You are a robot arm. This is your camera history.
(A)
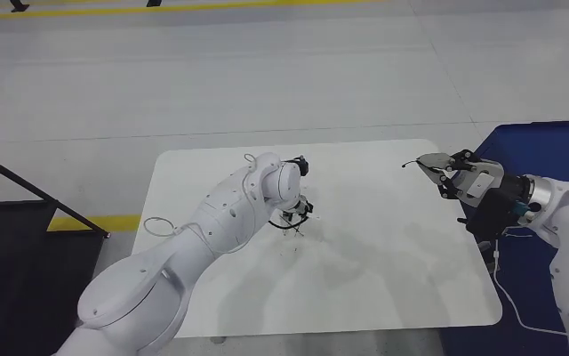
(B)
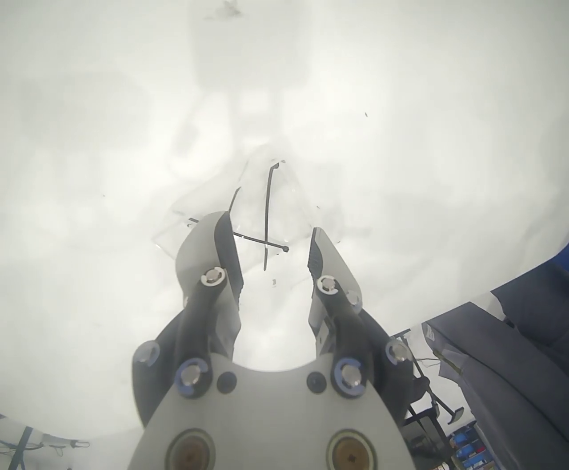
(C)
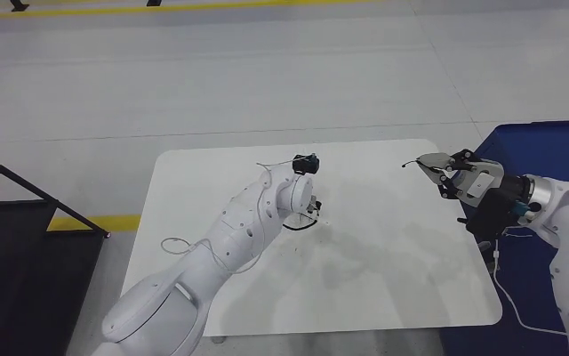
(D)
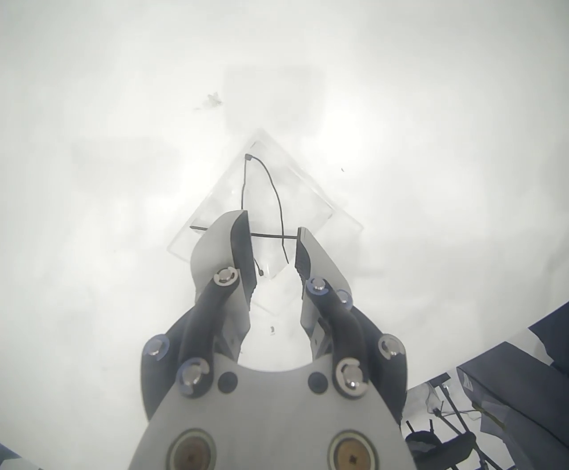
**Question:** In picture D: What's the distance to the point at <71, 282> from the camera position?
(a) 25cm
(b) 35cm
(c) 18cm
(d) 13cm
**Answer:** c

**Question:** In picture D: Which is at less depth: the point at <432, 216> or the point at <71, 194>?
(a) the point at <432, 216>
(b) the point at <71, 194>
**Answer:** b

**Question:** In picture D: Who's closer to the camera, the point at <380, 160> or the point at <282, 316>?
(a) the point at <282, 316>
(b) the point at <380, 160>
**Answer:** b

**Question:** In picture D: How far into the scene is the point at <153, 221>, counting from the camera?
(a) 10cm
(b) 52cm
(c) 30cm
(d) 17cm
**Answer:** d

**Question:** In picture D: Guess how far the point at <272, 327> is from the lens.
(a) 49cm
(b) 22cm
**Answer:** b

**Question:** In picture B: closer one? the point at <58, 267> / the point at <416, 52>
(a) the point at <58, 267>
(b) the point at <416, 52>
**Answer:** b

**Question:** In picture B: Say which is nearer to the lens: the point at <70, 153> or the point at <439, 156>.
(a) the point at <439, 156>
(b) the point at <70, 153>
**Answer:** b

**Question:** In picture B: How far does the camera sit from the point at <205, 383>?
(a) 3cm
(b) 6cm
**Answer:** b

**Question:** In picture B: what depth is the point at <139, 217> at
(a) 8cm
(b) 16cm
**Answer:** b

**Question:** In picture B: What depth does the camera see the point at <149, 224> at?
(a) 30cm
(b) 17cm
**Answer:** b

